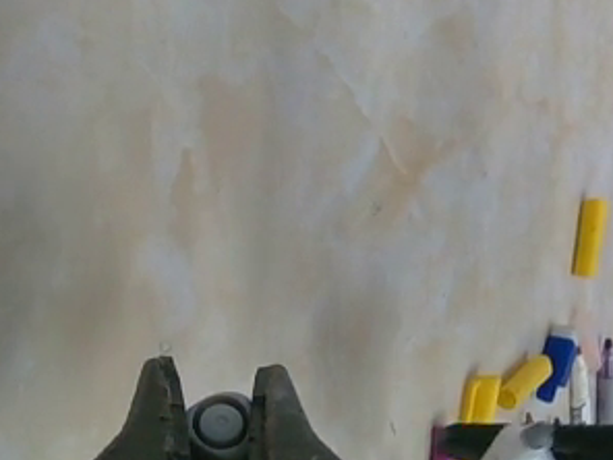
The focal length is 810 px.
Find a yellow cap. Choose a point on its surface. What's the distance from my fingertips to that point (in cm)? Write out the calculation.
Where the fingertips would meet: pixel (229, 385), depth: about 14.9 cm
Yellow cap: pixel (593, 218), depth: about 42.5 cm
Ahead = object depth - fingertip depth = 42.5 - 14.9 = 27.6 cm
Right of the fingertips: about 19.4 cm
Down from the fingertips: about -5.2 cm
Total distance = sqrt(ahead^2 + right^2 + down^2) = sqrt(27.6^2 + 19.4^2 + (-5.2)^2) = 34.1 cm
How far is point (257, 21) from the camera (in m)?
0.203
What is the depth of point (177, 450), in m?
0.101
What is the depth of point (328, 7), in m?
0.225
